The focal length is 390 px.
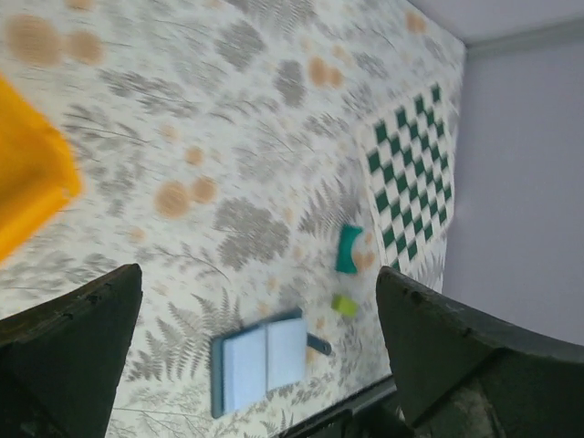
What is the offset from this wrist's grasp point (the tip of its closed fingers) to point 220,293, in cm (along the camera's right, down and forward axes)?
(-7.2, 6.8, 31.5)

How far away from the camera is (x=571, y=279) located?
0.809 metres

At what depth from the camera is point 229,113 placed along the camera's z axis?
44.9 cm

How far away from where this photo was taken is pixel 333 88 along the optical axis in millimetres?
583

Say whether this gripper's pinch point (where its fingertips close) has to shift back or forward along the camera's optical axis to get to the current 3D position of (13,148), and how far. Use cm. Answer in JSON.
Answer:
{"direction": "forward", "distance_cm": 14.2}

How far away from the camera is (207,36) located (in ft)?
1.372

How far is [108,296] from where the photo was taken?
11.0 cm

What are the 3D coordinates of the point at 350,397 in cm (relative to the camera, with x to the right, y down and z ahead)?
(10.3, 31.8, 70.3)

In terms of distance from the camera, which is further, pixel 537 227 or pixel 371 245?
pixel 537 227

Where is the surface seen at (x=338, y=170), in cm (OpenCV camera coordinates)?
(7.0, -7.5, 61.0)

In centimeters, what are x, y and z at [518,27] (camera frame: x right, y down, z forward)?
(45.6, -38.6, 82.8)

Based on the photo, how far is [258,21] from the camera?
46.9cm

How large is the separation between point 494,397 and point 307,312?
52.3 cm

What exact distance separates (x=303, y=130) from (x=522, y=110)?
0.574 metres

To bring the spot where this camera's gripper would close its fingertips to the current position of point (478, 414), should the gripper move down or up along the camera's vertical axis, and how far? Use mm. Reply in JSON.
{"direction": "down", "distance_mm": 18}

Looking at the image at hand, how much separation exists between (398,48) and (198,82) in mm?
434

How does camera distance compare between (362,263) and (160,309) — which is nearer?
(160,309)

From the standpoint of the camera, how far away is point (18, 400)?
0.228 ft

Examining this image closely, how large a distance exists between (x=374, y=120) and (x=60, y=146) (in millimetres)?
523

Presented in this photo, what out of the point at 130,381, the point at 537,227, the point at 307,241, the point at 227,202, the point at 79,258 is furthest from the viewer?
the point at 537,227

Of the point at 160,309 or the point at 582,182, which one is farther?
the point at 582,182

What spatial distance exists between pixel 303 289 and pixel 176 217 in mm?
241

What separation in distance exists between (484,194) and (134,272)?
3.017 ft

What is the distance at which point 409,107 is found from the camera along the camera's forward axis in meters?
0.751

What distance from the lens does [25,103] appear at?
0.234 meters

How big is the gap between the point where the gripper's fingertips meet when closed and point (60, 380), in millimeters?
77

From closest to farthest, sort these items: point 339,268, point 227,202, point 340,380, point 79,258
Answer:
point 79,258 < point 227,202 < point 339,268 < point 340,380
